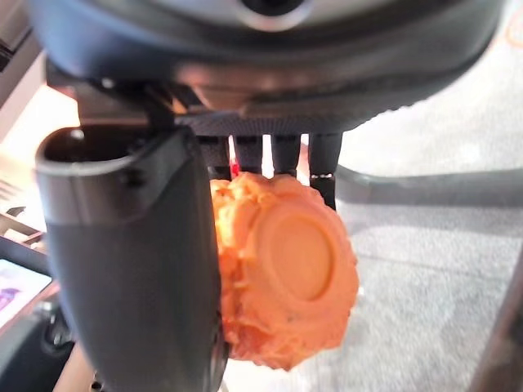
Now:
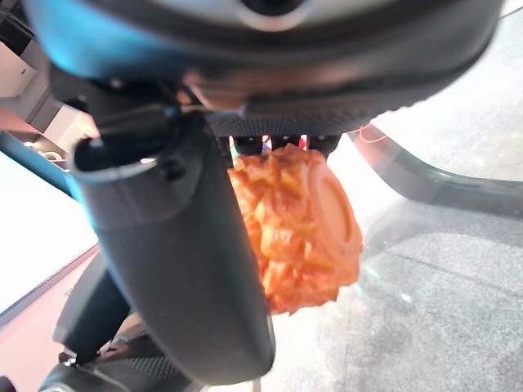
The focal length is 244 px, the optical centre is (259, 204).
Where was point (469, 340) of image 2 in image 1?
[414, 317]
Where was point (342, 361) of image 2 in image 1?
[314, 365]
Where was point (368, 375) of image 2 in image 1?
[339, 371]
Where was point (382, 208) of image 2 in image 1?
hidden
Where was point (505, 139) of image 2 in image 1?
[410, 141]
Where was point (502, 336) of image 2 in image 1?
[438, 307]
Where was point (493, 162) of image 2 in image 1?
[403, 161]
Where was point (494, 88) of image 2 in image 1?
hidden
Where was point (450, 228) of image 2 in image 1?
[382, 221]
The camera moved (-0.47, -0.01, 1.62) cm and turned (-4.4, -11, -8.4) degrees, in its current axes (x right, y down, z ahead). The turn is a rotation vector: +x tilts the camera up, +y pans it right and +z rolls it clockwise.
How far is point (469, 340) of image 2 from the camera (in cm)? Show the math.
Same point in image 1: (414, 317)
Lens distortion: small
Without the rotation = (414, 317) rotated by (4.4, 11, 8.4) degrees = (461, 337)
Disparity in x = 461 - 469 = -8 px, too small to triangulate
Depth by eye ≈ 40.9 cm
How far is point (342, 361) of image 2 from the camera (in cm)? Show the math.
Same point in image 1: (314, 365)
Lens distortion: small
Without the rotation = (314, 365) rotated by (4.4, 11, 8.4) degrees = (338, 357)
Disparity in x = 338 - 342 = -4 px, too small to triangulate
Depth by eye ≈ 56.6 cm
